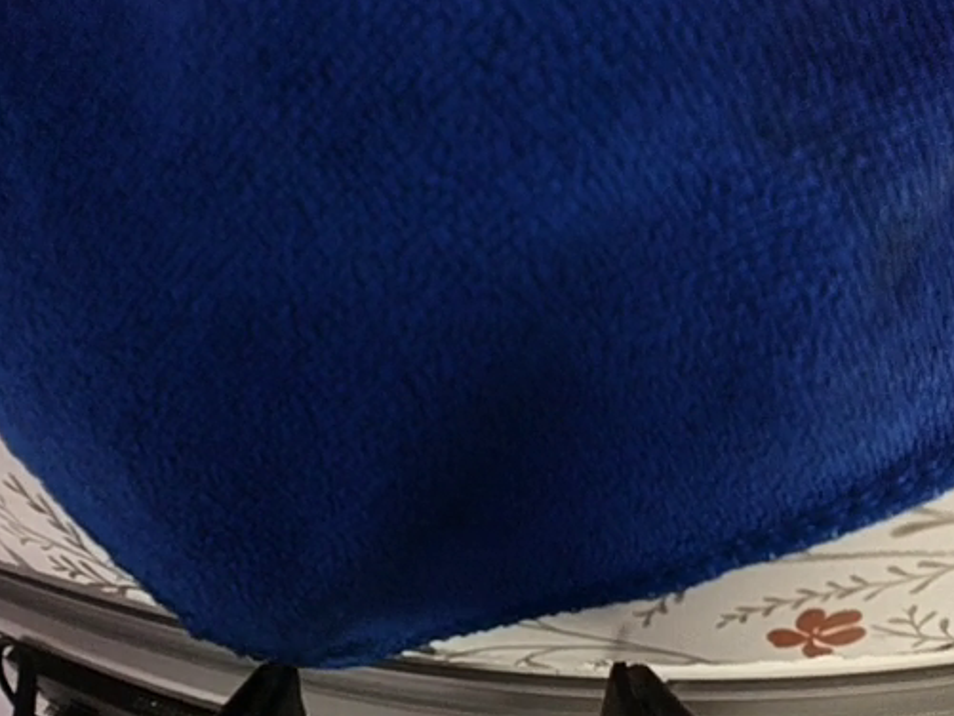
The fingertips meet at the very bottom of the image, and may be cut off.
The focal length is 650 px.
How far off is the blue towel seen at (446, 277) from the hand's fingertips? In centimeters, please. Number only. 7.0
